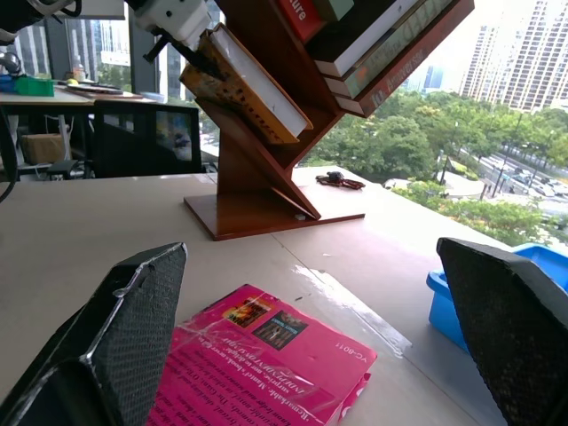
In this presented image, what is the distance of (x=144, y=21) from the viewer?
0.35 m

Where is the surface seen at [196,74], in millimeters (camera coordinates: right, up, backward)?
(-103, 173, -433)

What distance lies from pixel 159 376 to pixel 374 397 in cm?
24.5

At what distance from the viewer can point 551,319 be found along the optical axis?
6.0 centimetres

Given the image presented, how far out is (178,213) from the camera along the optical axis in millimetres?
582

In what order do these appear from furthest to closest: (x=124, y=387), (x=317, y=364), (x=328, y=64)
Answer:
(x=328, y=64) → (x=317, y=364) → (x=124, y=387)

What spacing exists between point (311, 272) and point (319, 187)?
1.164 feet

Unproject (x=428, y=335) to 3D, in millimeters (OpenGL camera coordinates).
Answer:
(150, -123, -349)

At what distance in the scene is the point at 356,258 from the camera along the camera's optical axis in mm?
491

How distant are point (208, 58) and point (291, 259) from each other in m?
0.27

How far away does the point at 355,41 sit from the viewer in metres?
0.43

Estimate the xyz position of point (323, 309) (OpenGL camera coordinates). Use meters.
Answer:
(0.047, -0.103, -0.374)

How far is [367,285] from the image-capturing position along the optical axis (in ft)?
1.40

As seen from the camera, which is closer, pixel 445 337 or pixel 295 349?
pixel 295 349

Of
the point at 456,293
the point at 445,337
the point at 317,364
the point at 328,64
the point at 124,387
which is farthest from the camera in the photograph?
the point at 328,64

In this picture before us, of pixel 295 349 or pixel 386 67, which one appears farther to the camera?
pixel 386 67

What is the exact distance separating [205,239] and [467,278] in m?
0.45

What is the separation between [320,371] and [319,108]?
0.40m

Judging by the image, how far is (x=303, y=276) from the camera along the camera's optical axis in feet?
1.42

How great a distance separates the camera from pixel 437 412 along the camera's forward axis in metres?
0.27

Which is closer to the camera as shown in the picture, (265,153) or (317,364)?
(317,364)

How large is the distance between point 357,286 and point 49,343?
0.40 metres

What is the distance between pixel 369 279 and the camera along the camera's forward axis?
0.44m
